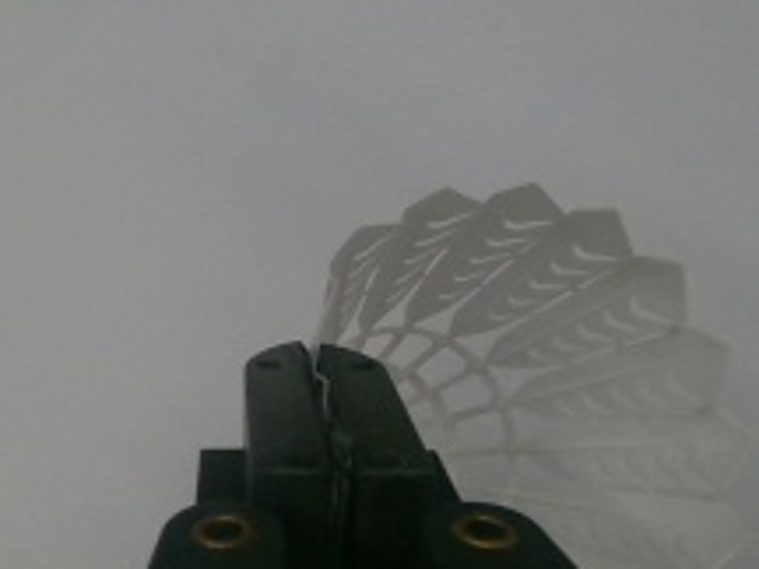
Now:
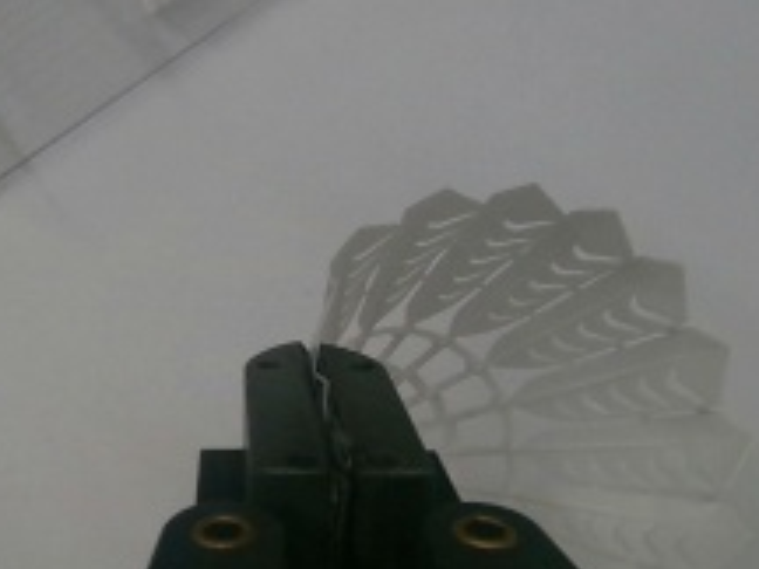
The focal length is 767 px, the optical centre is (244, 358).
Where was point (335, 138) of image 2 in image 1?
out of view
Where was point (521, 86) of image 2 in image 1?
[151, 101]
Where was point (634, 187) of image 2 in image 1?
[254, 190]
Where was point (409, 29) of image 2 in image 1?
[46, 57]
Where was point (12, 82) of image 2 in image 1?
out of view
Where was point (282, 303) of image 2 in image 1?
out of view
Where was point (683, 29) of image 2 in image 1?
[293, 22]
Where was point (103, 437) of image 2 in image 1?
out of view
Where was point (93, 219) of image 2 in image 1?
out of view
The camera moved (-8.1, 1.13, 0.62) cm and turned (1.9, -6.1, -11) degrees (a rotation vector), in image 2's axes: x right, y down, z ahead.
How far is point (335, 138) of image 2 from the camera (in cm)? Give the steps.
Same point in image 1: out of view, so can't triangulate
Estimated depth: about 26.4 cm
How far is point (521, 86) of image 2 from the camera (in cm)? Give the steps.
Same point in image 1: (151, 101)
Lens distortion: small
With the camera's turn undone = (151, 101) rotated by (-1.9, 6.1, 11) degrees = (281, 125)
Parallax in x = 281 - 521 = -240 px
Pixels from centre = 281 - 244 = 37 px
Depth = (focal length * move right - pixels from centre * move ahead) / parallax = (767 * (-8.1) - 37 * 0.62) / (-240) = (-6212.7 - 22.94) / (-240) = -6235.64 / (-240) = 26.0 cm
